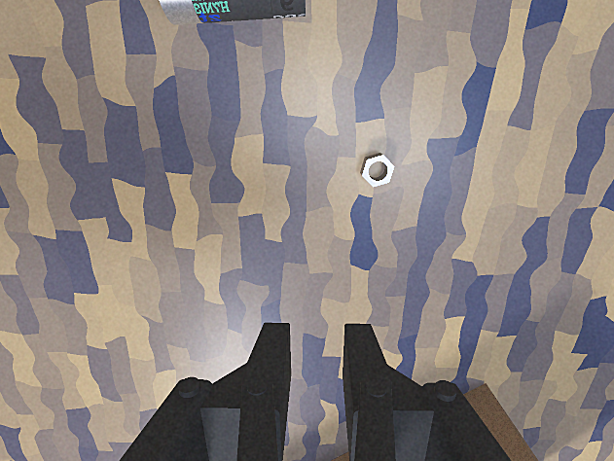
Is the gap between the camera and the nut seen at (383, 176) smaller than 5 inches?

No

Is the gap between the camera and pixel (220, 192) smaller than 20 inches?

Yes

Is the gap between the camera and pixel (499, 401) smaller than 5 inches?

No

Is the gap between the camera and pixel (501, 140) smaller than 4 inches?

No

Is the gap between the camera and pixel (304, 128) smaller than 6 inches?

No

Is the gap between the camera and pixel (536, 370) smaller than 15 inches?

Yes

